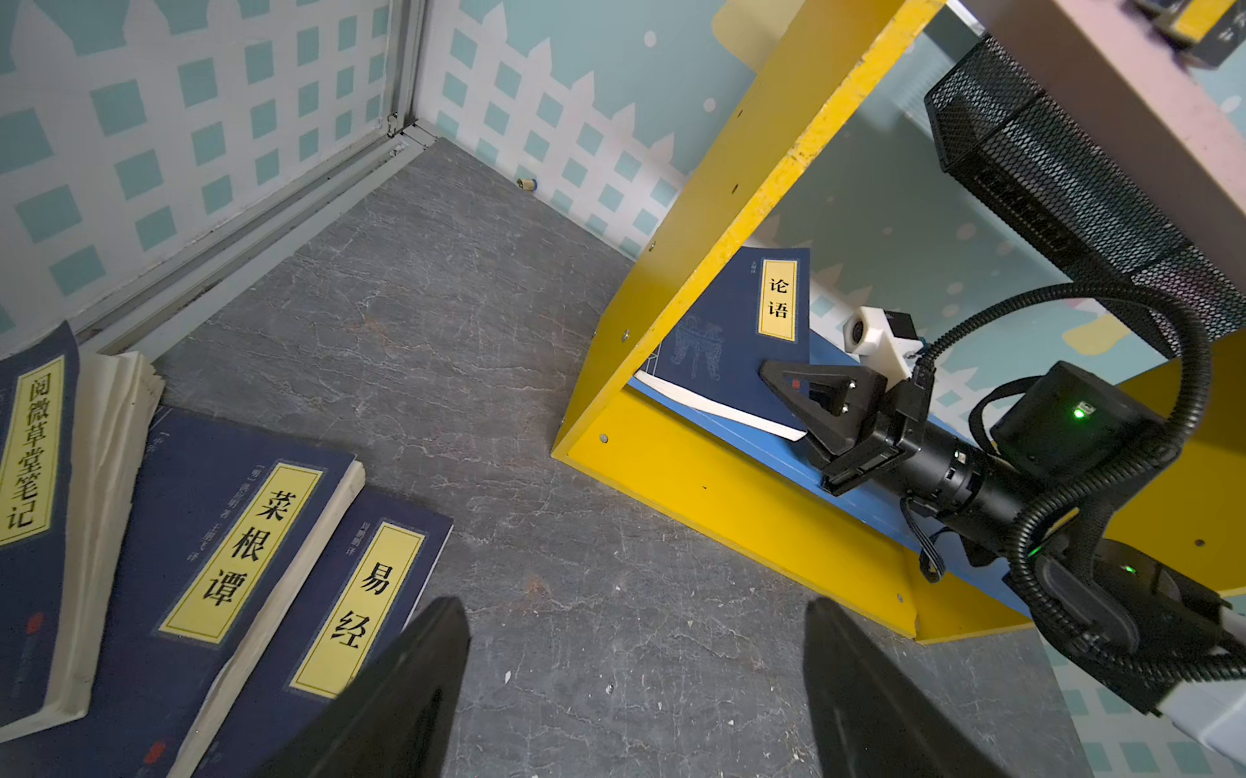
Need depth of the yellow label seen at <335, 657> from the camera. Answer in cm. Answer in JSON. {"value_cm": 25.5}
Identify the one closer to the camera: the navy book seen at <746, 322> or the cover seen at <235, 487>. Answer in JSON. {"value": "cover"}
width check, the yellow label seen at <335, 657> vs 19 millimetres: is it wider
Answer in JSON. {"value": true}
